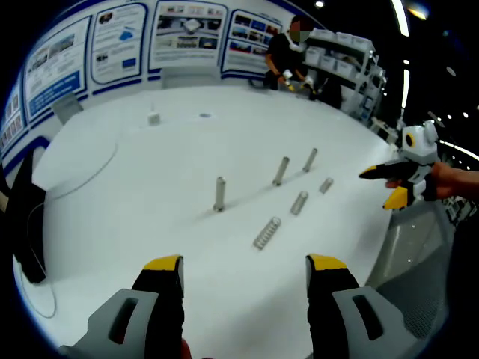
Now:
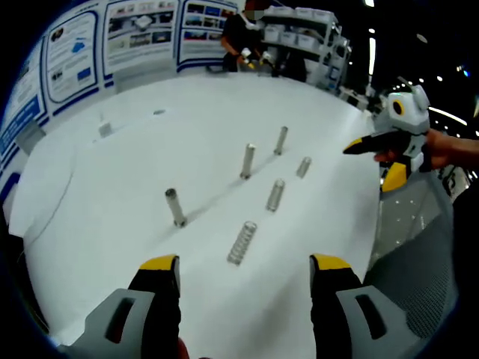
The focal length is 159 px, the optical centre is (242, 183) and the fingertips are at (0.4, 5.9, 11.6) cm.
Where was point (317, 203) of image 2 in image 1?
[332, 216]
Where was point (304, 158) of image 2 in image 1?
[327, 179]
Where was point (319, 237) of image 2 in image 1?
[328, 246]
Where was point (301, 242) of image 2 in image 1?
[313, 246]
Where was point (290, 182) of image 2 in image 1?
[312, 195]
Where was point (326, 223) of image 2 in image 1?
[337, 234]
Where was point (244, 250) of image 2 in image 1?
[267, 239]
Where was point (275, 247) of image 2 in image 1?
[292, 243]
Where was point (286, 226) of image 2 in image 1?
[303, 229]
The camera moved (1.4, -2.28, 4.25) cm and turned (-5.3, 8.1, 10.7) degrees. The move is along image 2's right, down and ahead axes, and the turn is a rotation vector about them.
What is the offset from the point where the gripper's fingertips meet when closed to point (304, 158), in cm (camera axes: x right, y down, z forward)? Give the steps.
In image 1: (327, 179)
Lens distortion: small
Corrected for the turn = (327, 179) rotated by (5.3, -8.1, -10.7) degrees = (297, 152)
Shift in x = 297 - 304 = -7 px, too small to triangulate
Estimated depth ≈ 29.3 cm
Right of the camera ≈ 12.2 cm
Down from the camera ≈ -4.8 cm
From the fingertips = (right, down, depth) - fingertips = (12.2, -4.8, 29.3) - (0.4, 5.9, 11.6) = (11.8, -10.7, 17.7) cm
If I closed now, would that point be between the fingertips? no
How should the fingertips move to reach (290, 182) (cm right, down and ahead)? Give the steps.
In image 1: (312, 195)
Lens distortion: small
Corrected for the turn = (312, 195) rotated by (5.3, -8.1, -10.7) degrees = (286, 170)
Shift in y = 170 - 182 = -12 px
Pixels from centre = 170 - 183 = -13 px
Depth = (focal length * move down - pixels from centre * move ahead) / shift = (159 * (-2.28) - (-13) * 4.25) / (-12) = (-362.52 - (-55.25)) / (-12) = -307.27 / (-12) = 25.6 cm
Right of the camera ≈ 8.0 cm
Down from the camera ≈ -0.2 cm
From the fingertips = (right, down, depth) - fingertips = (8.0, -0.2, 25.6) - (0.4, 5.9, 11.6) = (7.6, -6.1, 14.0) cm
If I closed now, would that point be between the fingertips? no
